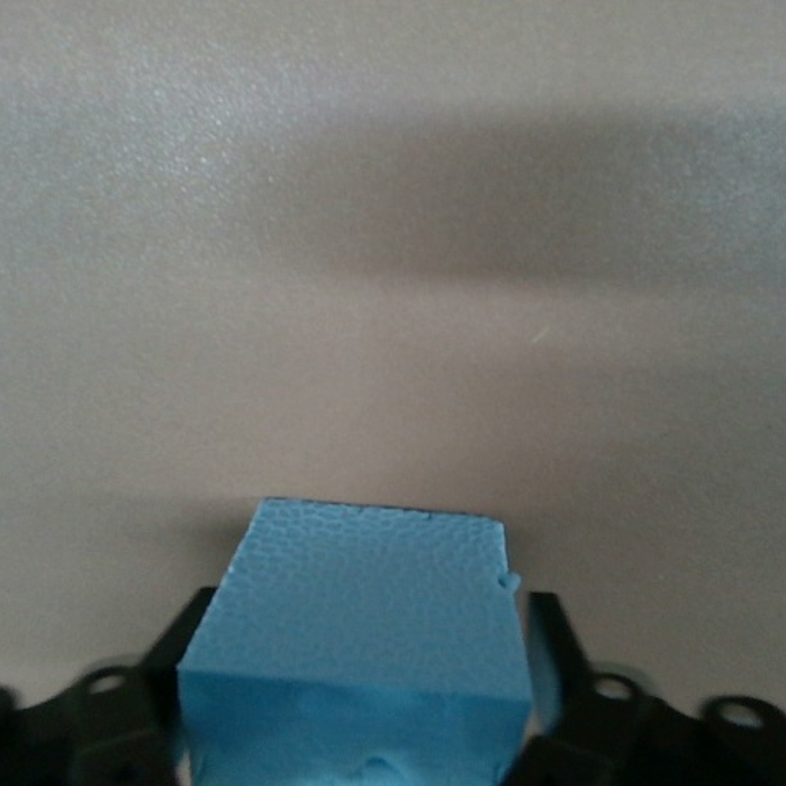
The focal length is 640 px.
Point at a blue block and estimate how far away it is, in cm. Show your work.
Pixel: (356, 655)
Opposite edges: (192, 642), (521, 642)
Size in pixels = 521 - 192 = 329 px
Physical size ≈ 5.7 cm
Distance = focal length × physical size / size in pixels = 640 × 5.7 / 329 = 11.1 cm
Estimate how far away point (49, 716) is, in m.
0.110
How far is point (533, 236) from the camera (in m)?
0.127
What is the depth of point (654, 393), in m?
0.137
